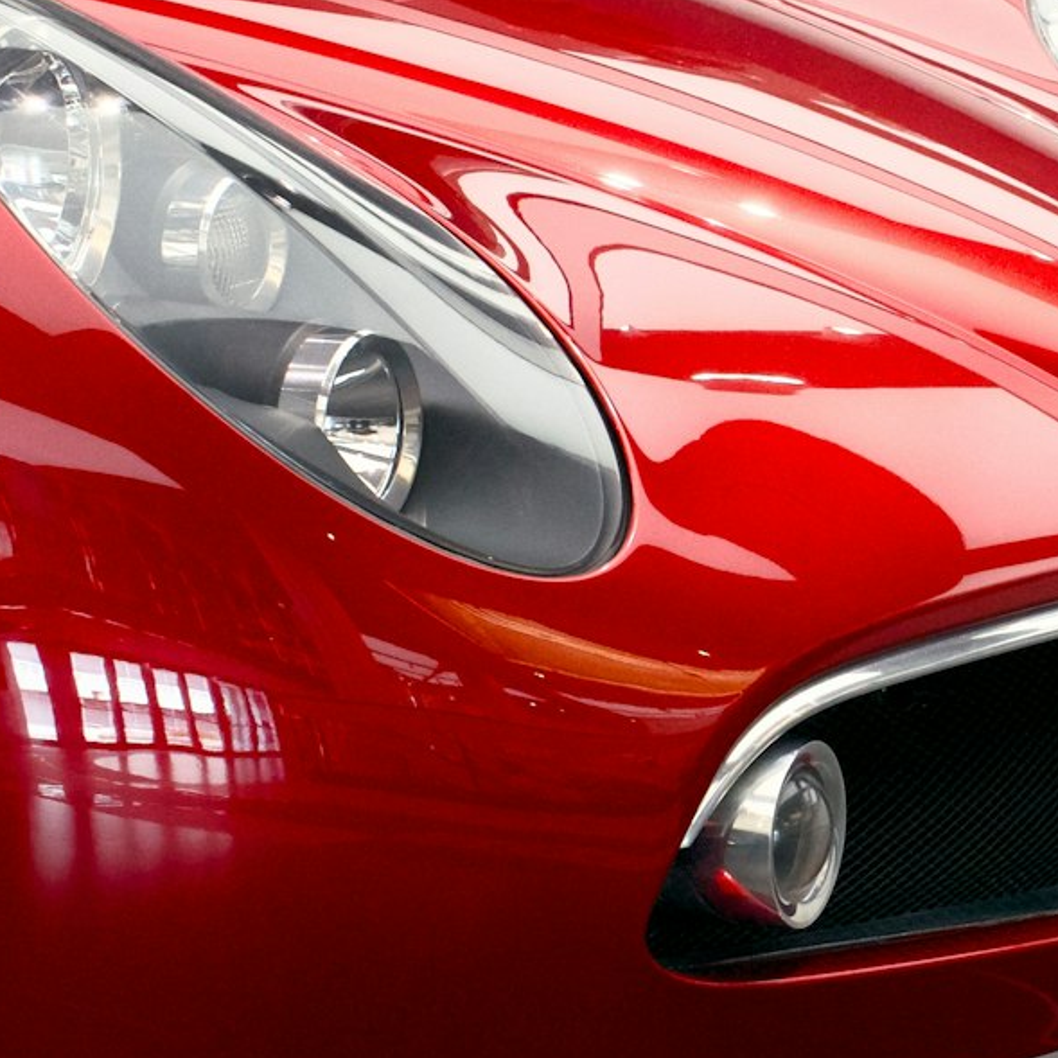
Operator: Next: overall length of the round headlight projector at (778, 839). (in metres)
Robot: Best guess, 0.12 m.
